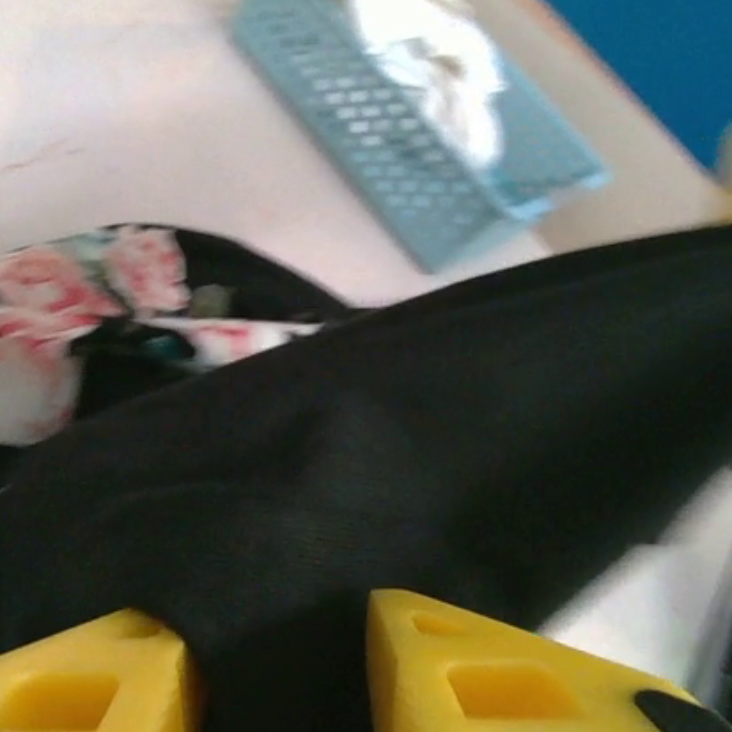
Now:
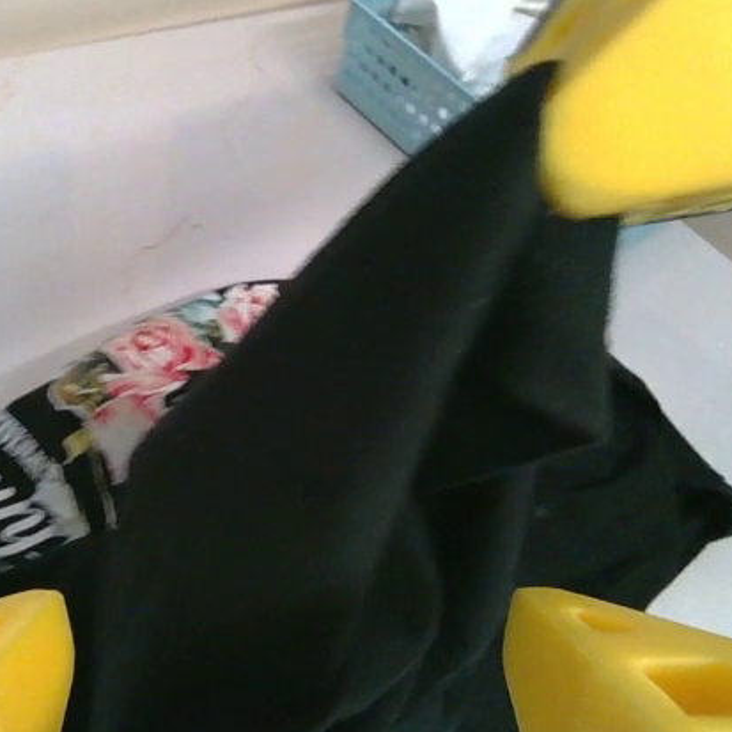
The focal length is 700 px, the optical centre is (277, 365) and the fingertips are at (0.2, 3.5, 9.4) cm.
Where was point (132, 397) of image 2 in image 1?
[22, 340]
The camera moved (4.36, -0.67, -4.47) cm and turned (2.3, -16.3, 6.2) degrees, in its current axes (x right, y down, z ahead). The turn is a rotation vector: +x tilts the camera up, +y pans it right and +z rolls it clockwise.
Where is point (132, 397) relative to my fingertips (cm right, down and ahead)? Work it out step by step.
Match in image 1: (22, 340)
Lens distortion: small
With the camera's turn undone = (22, 340) rotated by (-2.3, 16.3, -6.2) degrees = (232, 385)
Shift in x = 232 - 132 = 100 px
Pixels from centre = 232 - 277 = -45 px
Depth = (focal length * move right - pixels from centre * move ahead) / shift = (700 * 4.36 - (-45) * (-4.47)) / 100 = (3052 - 201.15) / 100 = 2850.85 / 100 = 28.5 cm
Right of the camera = (x - centre x) * depth / focal length = (132 - 277) * 28.5 / 700 = -5.9 cm
Down from the camera = (y - centre y) * depth / focal length = (397 - 365) * 28.5 / 700 = 1.3 cm
Offset = (right, down, depth) - fingertips = (-5.9, 1.3, 28.5) - (0.2, 3.5, 9.4) = (-6.1, -2.2, 19.1) cm
Between the fingers? no
